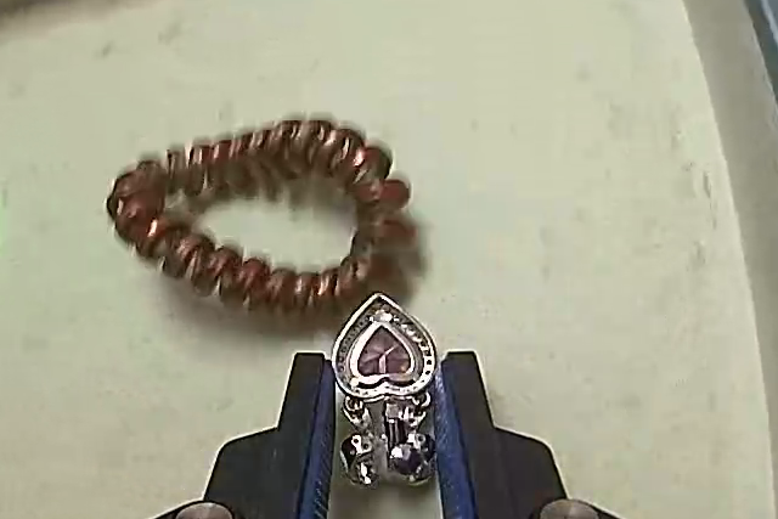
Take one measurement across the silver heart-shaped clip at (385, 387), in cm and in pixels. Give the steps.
Actual size ~ 3.3 cm
Opposite edges: (385, 297), (385, 484)
Size in the image = 484 - 297 = 187 px
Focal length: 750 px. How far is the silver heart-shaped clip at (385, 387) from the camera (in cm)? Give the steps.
Distance from the camera = focal length * actual size / size in the image = 750 * 3.3 / 187 = 13.2 cm
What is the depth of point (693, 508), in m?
0.11
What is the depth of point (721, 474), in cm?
11.3
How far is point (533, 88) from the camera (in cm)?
15.3
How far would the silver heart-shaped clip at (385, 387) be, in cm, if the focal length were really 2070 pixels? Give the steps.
Distance from the camera = focal length * actual size / size in the image = 2070 * 3.3 / 187 = 36.5 cm
